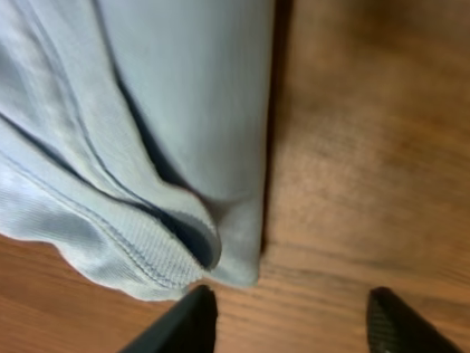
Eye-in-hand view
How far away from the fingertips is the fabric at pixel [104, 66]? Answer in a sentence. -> The gap from the gripper tips to the fabric at pixel [104, 66] is around 7.8 centimeters.
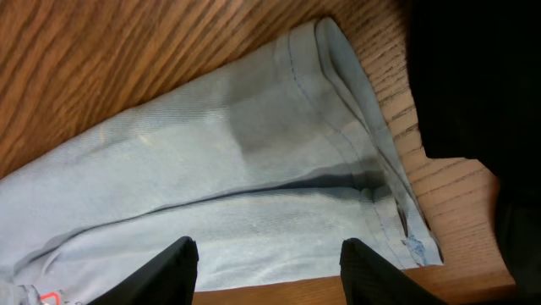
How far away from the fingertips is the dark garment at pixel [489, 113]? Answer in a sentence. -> The gap from the gripper tips to the dark garment at pixel [489, 113] is around 8.4 centimeters.
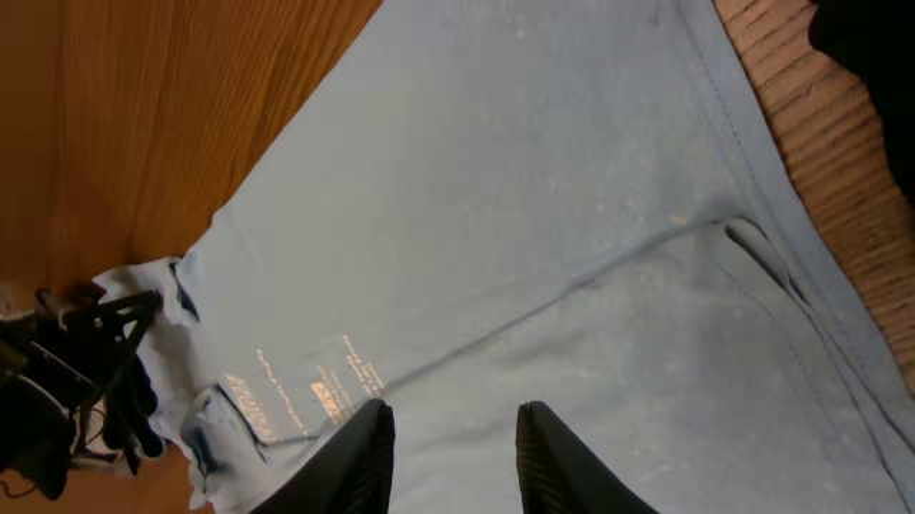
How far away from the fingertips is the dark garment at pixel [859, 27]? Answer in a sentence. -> The gap from the gripper tips to the dark garment at pixel [859, 27] is around 13.6 centimeters.
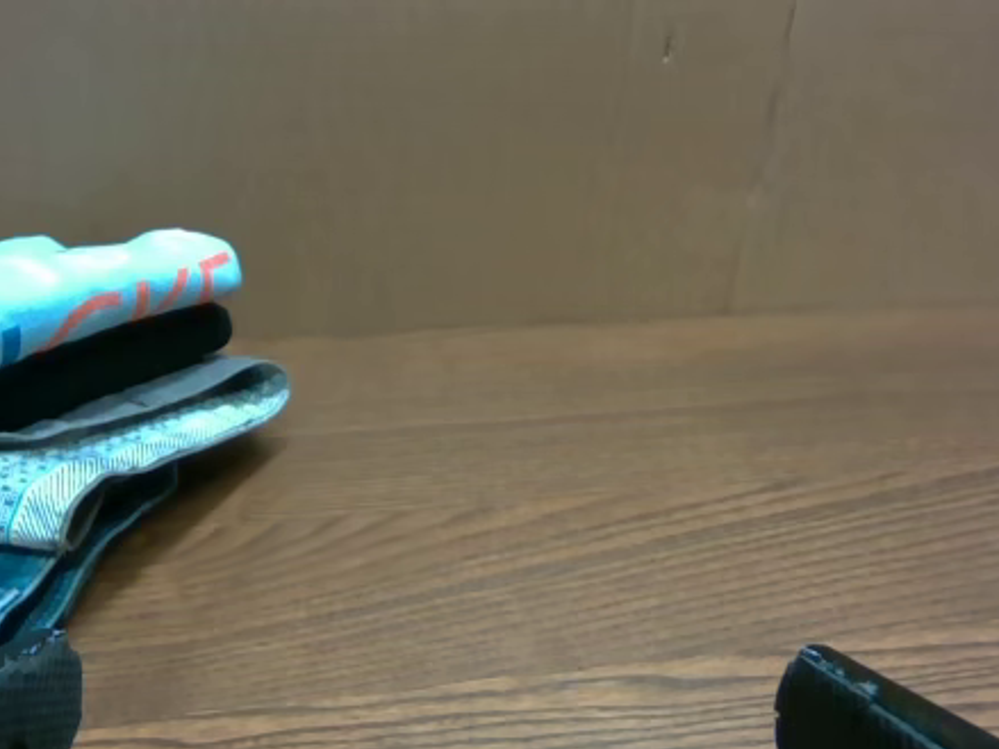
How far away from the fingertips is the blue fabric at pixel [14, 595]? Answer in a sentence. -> The gap from the gripper tips to the blue fabric at pixel [14, 595] is around 25.7 centimeters.
